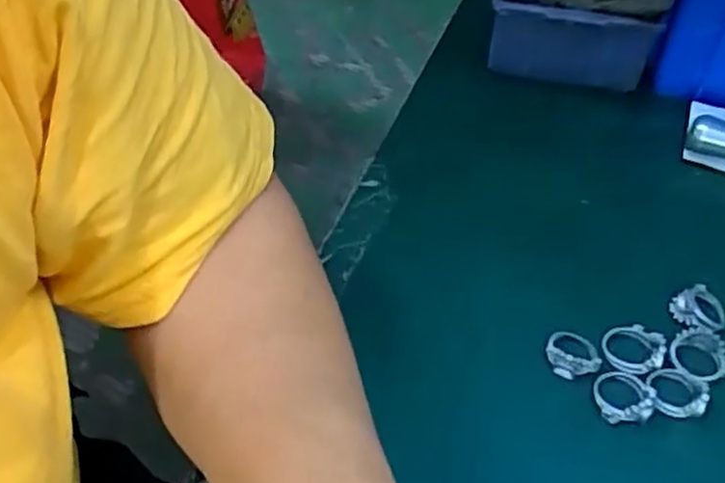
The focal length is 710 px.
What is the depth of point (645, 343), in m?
0.30
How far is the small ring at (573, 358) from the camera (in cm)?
30.8
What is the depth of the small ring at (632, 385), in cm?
29.2
